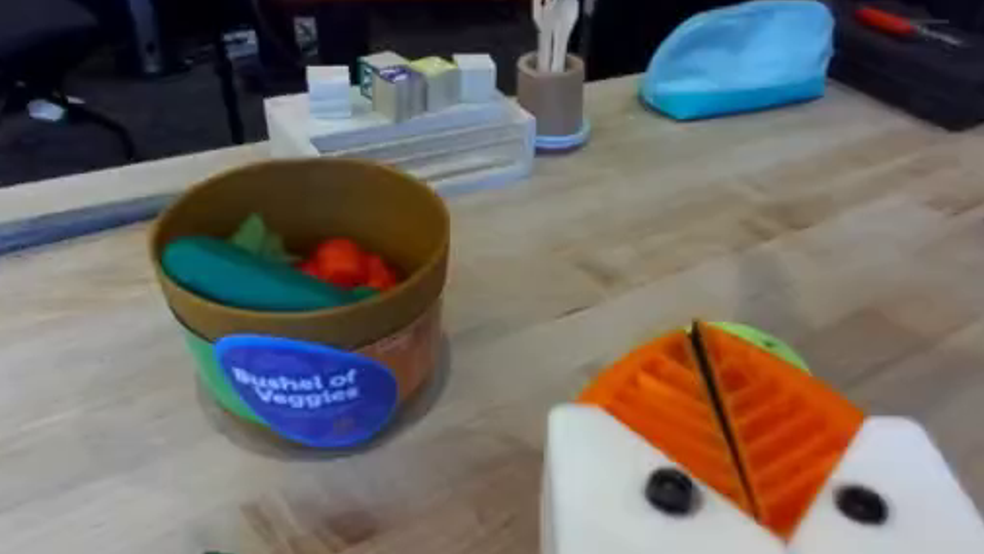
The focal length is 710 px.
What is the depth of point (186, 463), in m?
0.34
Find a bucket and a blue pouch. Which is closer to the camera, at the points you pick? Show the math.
Bucket: at (314, 373), depth ~ 30.6 cm
Blue pouch: at (739, 61), depth ~ 70.4 cm
Compare the depths: 30.6 < 70.4
Closer to the camera: bucket
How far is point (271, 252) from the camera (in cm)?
37.5
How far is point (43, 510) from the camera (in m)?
0.32
